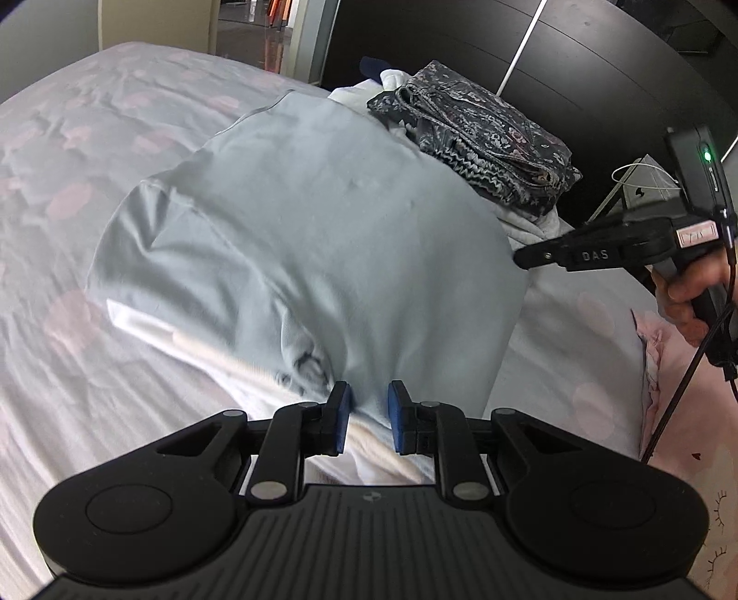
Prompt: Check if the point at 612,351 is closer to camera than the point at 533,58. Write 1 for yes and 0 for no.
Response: 1

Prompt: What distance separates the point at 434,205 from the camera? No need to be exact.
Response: ~22 cm.

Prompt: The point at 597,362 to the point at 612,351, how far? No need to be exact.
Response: ~4 cm.

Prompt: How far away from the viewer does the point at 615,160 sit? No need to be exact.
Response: ~101 cm.

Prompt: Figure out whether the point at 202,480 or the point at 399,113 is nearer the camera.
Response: The point at 202,480.

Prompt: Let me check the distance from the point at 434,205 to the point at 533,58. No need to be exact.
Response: ~125 cm.

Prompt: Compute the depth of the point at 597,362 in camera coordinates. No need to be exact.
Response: ~34 cm.

